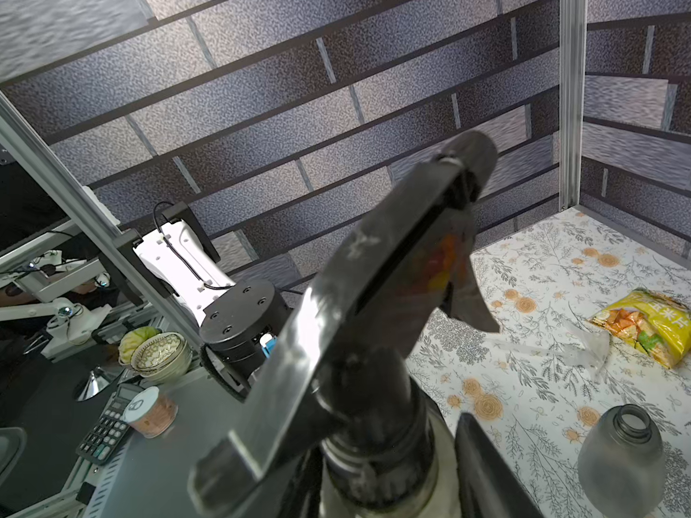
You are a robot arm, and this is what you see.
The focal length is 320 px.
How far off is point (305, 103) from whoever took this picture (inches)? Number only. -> 24.2
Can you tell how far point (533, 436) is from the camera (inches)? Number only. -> 17.2
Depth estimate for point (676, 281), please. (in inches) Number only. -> 19.8
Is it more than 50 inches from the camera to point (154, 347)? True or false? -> False.
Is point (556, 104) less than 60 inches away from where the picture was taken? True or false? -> True.
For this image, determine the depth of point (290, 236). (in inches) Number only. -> 29.3
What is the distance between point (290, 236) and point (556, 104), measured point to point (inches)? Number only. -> 27.2
